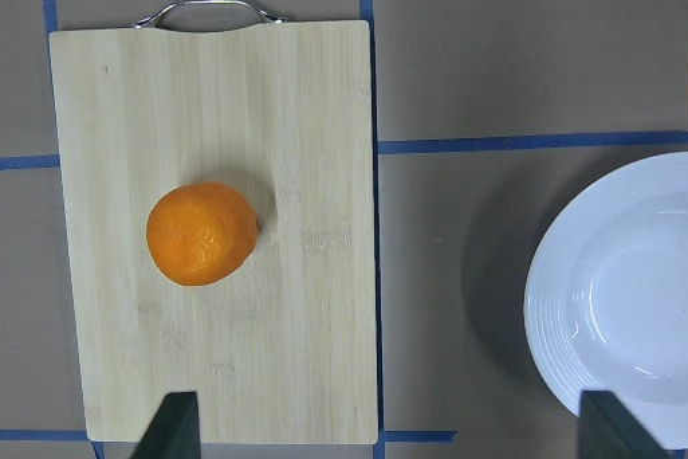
If x were measured rightward from the left edge, which of the plate @ x=643, y=294 and the image centre would have the higher x, the object or the centre? the object
If this photo were flipped horizontally, would the orange @ x=201, y=227 appear on the right or left side of the gripper? right
